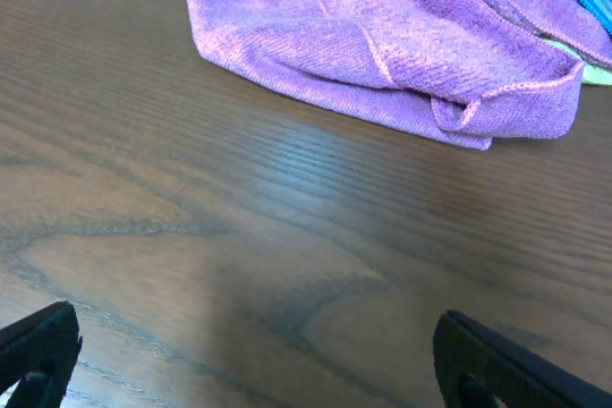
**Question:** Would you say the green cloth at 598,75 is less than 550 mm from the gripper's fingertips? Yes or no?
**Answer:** yes

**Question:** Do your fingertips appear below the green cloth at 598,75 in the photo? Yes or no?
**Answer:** yes

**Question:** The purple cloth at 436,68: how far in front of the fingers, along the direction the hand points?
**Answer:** approx. 0.131 m

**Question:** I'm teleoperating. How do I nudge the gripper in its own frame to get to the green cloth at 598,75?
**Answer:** right: 0.223 m, up: 0.048 m, forward: 0.181 m

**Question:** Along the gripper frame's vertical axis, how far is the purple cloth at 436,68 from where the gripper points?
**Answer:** up: 0.055 m

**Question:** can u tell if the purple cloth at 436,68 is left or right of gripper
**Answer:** right

